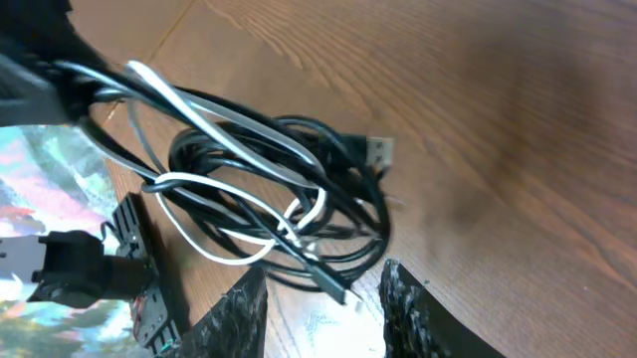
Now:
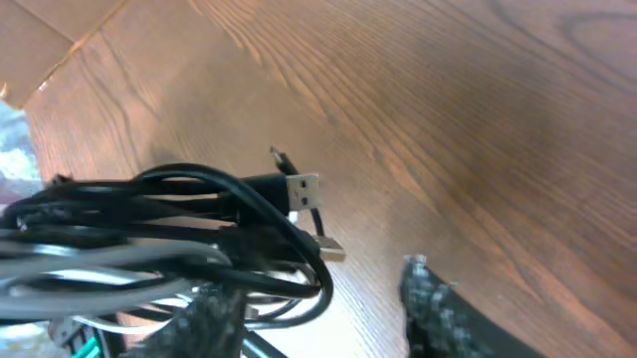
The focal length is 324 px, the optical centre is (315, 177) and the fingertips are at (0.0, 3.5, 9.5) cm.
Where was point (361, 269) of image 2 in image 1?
[421, 264]
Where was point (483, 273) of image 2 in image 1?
[561, 263]
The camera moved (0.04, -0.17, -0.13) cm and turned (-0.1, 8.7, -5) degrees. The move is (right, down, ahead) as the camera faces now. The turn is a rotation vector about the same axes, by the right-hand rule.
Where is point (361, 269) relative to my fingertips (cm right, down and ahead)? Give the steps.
Match in image 1: (421, 264)
Lens distortion: small
Corrected for the turn = (421, 264) rotated by (0.1, -8.7, 5) degrees = (361, 267)
Parallax in y = 267 - 269 = -2 px, too small to triangulate
Depth ≈ 32.7 cm
Right of the camera = (x - centre x) × depth / focal length = (361 - 315) × 32.7 / 324 = 4.6 cm
Down from the camera = (y - centre y) × depth / focal length = (269 - 177) × 32.7 / 324 = 9.3 cm
Offset = (right, down, depth) - fingertips = (4.6, 9.3, 32.7) - (0.0, 3.5, 9.5) = (4.6, 5.8, 23.2) cm
Between the fingers? no
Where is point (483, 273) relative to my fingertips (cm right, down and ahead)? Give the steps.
Match in image 1: (561, 263)
Lens distortion: small
Corrected for the turn = (561, 263) rotated by (0.1, -8.7, 5) degrees = (484, 272)
Parallax in x = 484 - 483 = 1 px, too small to triangulate
Depth ≈ 28.5 cm
Right of the camera ≈ 14.9 cm
Down from the camera ≈ 8.6 cm
Offset = (right, down, depth) - fingertips = (14.9, 8.6, 28.5) - (0.0, 3.5, 9.5) = (14.9, 5.1, 19.0) cm
Between the fingers? no
